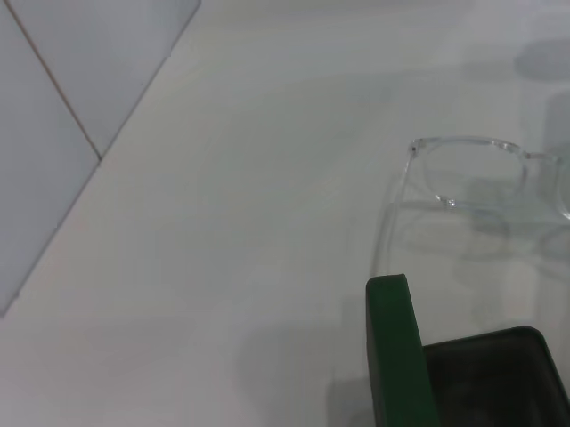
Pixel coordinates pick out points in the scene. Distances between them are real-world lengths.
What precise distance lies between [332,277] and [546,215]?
139 mm

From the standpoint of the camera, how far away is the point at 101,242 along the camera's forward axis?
0.41m

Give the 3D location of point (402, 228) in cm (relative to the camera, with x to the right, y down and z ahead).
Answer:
(8.1, 0.8, 35.7)

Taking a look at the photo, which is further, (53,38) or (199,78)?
(199,78)

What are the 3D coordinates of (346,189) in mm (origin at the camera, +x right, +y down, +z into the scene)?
(49, -20, 393)

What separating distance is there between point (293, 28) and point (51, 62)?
0.824 feet

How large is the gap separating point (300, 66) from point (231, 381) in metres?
0.32

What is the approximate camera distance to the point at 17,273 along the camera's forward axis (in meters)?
0.39

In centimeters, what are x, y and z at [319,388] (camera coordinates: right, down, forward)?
(2.2, 9.3, 29.4)

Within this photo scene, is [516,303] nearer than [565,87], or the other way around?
[516,303]

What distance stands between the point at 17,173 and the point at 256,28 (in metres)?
0.31

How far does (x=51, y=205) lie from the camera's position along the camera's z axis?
42.3 cm

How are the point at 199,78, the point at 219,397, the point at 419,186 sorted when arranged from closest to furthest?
the point at 219,397 < the point at 419,186 < the point at 199,78

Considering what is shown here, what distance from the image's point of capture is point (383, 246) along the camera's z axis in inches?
13.78

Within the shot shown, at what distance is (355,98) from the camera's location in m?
0.47

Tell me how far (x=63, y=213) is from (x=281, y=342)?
224mm

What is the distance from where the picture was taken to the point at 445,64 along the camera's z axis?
1.542 feet

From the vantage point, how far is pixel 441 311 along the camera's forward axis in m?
0.31

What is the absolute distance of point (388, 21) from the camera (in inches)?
21.20

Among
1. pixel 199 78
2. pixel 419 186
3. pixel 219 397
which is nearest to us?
pixel 219 397

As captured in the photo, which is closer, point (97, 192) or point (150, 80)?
point (97, 192)

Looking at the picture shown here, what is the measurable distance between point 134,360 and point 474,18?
42.3 centimetres

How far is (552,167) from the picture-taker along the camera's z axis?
0.37 metres
